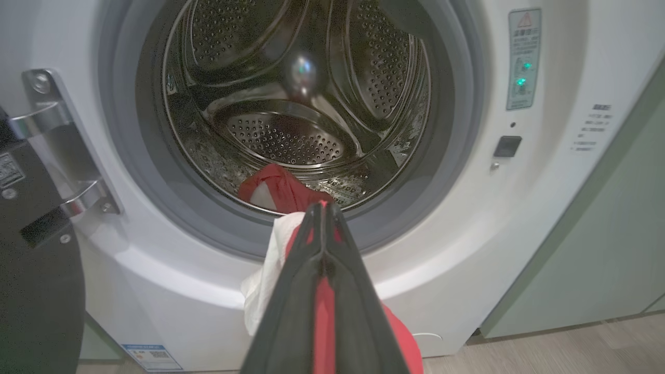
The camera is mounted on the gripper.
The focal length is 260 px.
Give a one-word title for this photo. Laundry
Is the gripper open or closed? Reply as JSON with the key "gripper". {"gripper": "closed"}
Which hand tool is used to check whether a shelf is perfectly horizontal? A spirit level
Could you work out the distance between the door hinge at (56,155) and the steel drum at (291,104)? In cm, please. Leave out the unit. 44.1
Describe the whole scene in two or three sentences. A white front-loading washing machine stands with its door swung open to the left, showing a shiny perforated metal drum. A dark gripper is in front of the opening with red and white fabric at its jaws, and part of the fabric lies inside the machine. Pale green panels and a light floor are visible around the appliance.
Find the real distance, not the image one, between pixel (508,204) and the grey seal at (457,155). In cm, please. Leave out the unit. 9.2
Distance of the steel drum at (291,104) from the lens? In cm, please. Leave out the unit. 59.4
